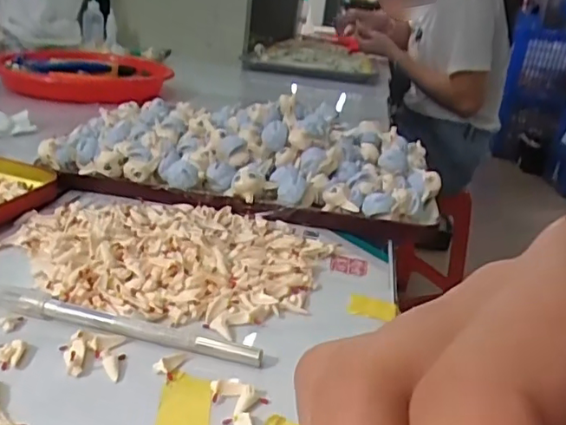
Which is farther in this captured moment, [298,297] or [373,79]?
[373,79]

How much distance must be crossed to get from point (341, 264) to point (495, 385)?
0.279 metres

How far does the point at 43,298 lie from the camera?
0.264 metres

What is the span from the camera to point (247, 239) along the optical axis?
0.352m

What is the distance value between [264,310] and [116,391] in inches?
3.40

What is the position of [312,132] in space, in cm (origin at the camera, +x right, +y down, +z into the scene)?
(2.3, -6.1, 43.4)

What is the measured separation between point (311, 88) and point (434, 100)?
0.433 meters

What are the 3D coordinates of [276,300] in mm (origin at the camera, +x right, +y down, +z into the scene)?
(-3, 46, 297)

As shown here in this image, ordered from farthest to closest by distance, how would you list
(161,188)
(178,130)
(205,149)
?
(178,130) > (205,149) > (161,188)

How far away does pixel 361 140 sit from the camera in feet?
1.596

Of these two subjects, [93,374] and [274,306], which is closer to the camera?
[93,374]

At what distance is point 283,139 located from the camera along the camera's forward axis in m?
0.445

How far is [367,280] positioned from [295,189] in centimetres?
8.8

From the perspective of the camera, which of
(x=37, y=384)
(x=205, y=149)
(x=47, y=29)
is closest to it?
(x=37, y=384)

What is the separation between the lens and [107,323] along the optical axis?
25.7 cm

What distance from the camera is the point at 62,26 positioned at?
0.818 m

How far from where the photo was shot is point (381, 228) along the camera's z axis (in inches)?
15.38

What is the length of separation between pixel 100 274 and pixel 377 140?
0.926 ft

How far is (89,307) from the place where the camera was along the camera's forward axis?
0.266 meters

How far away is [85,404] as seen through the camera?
0.219 metres

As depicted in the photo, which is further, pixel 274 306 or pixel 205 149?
pixel 205 149

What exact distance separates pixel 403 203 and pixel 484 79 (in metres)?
1.002

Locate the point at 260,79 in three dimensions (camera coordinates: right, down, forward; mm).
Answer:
(-42, -248, 1057)
